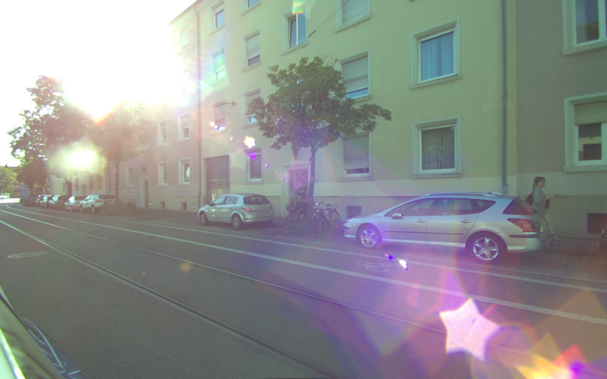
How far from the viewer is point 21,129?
30.1 metres

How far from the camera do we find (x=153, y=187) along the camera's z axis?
26042 millimetres

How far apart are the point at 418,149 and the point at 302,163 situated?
544cm

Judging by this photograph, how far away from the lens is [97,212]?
78.3 feet

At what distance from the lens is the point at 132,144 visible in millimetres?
24661

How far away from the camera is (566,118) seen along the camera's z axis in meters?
8.59

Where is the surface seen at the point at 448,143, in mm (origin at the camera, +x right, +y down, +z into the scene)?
(5323, -1567, 11208)

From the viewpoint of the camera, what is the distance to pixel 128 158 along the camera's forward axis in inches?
933

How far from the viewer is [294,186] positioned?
51.8ft

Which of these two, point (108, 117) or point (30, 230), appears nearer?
point (30, 230)

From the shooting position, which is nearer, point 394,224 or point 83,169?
point 394,224

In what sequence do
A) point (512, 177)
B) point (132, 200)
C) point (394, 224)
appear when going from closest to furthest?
point (394, 224), point (512, 177), point (132, 200)

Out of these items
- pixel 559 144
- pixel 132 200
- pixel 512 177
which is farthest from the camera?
pixel 132 200

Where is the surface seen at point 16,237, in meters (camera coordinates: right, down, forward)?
(-10.27, 1.74, 11.47)

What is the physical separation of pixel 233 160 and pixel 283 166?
4.20 meters

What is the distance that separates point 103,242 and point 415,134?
36.8 feet

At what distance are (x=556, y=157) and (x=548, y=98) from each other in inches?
65.2

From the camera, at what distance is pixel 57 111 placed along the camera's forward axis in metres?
30.0

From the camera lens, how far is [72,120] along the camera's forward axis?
98.8 ft

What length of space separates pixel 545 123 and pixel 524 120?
514 mm

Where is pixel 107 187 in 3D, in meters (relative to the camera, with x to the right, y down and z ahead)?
(-20.16, -0.06, 33.17)

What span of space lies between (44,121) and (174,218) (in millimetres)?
20688

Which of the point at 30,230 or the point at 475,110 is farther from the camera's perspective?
the point at 30,230
